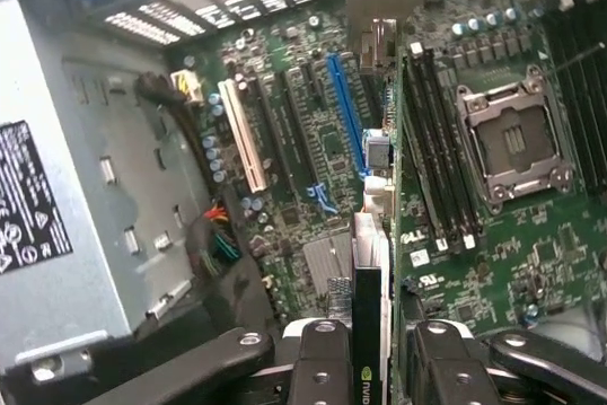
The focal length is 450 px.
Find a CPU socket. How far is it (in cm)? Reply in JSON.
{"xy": [512, 121], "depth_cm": 33.7}
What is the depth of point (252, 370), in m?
0.091
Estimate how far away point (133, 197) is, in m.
0.242
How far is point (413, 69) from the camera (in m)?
0.334
